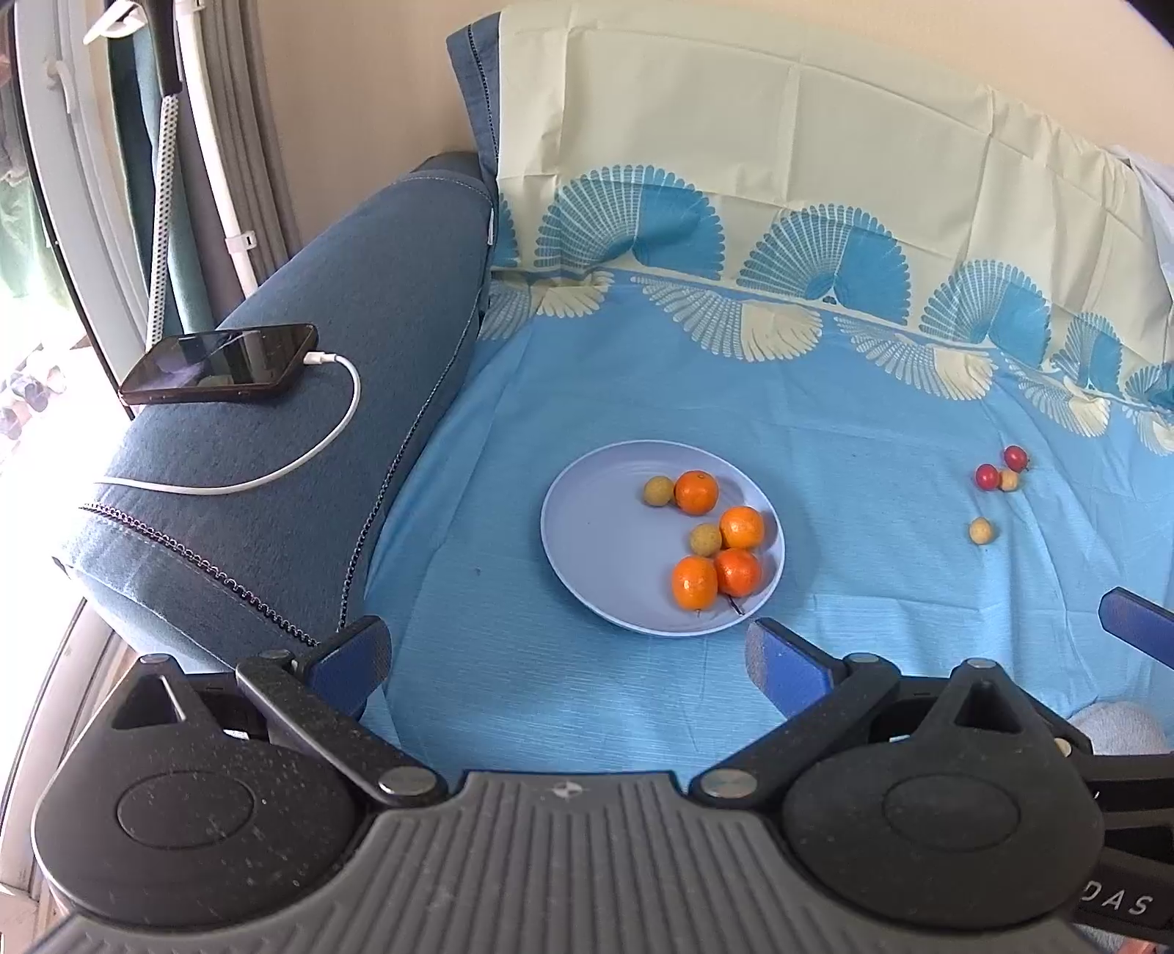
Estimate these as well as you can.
xyz of the phone relative to the camera, in metres, axes x forward, y left, z up. -> (0.312, 0.242, 0.087)
